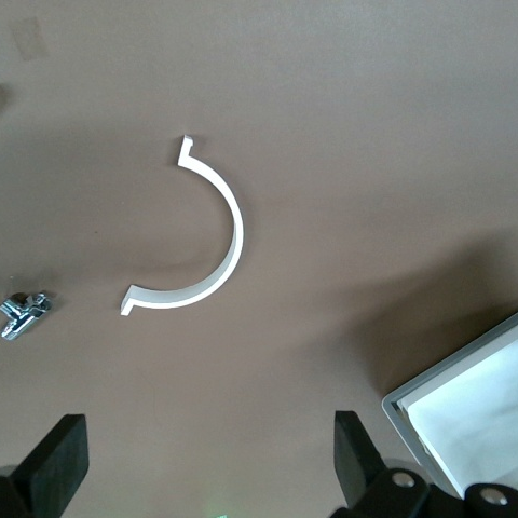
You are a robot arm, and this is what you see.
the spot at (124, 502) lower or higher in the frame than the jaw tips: lower
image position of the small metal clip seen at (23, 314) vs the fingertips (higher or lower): higher
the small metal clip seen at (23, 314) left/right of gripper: left
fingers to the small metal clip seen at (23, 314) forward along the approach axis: 26.0 cm
